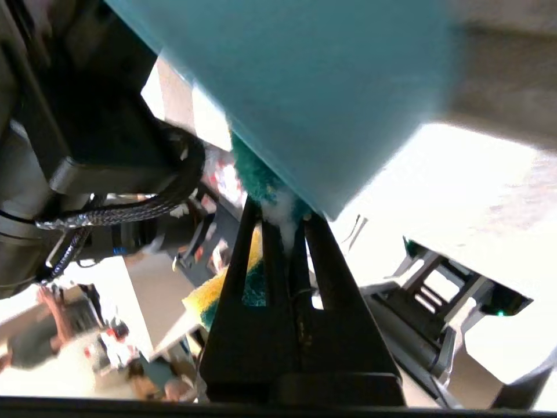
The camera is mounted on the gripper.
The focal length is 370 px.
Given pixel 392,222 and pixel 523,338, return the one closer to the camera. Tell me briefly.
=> Pretty sure it's pixel 392,222.
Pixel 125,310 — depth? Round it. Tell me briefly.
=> The camera is 63 inches from pixel 125,310.
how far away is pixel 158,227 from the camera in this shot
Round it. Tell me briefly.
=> It's 20 inches away.
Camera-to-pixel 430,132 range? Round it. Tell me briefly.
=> I'd estimate 10 inches.
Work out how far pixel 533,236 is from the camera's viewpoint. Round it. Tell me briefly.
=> I'd say 9 inches.
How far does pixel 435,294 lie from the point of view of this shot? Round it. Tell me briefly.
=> The depth is 36 inches.
